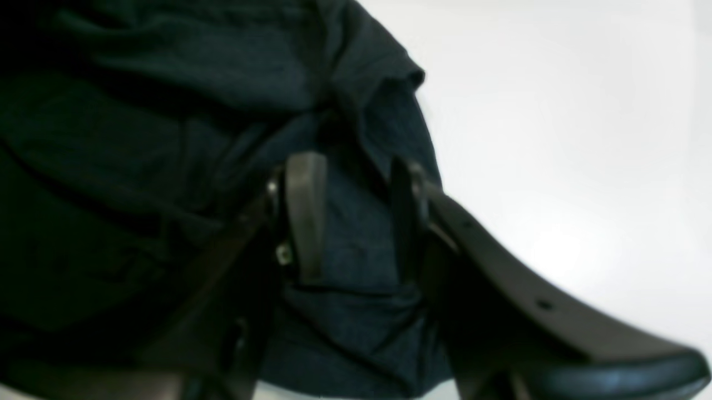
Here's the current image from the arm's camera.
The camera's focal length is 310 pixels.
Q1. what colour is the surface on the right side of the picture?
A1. white

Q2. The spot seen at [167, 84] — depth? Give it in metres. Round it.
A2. ~0.15 meters.

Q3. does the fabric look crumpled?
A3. yes, it has lots of folds and creases.

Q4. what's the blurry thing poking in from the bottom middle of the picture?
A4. the gripper's fingers

